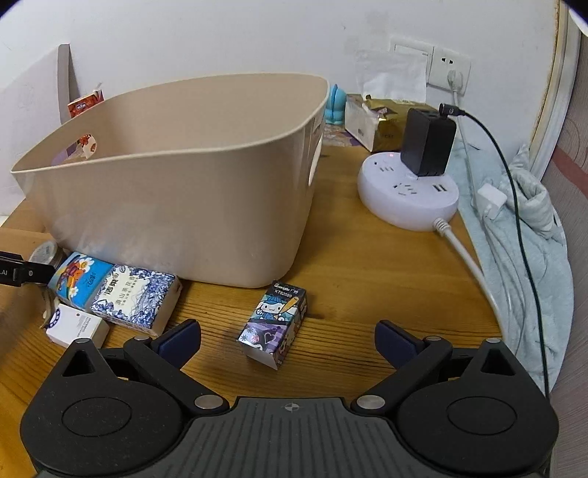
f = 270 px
measured depth of the round white power strip at x=408, y=191 ... 23.9 cm
point-to-point distance the round white power strip at x=408, y=191–the gold tissue box at x=379, y=123 ... 13.7 cm
camera-to-spot at pixel x=159, y=213 distance ... 13.7 cm
Euclidean the spot at pixel x=508, y=262–the small white box at x=75, y=327 ... 50.4 cm
the spot at pixel x=426, y=255 z distance from camera ... 22.3 cm
the small cartoon-printed box at x=274, y=325 range from camera ... 15.6 cm
the gold tissue box at x=379, y=123 depth ... 31.6 cm
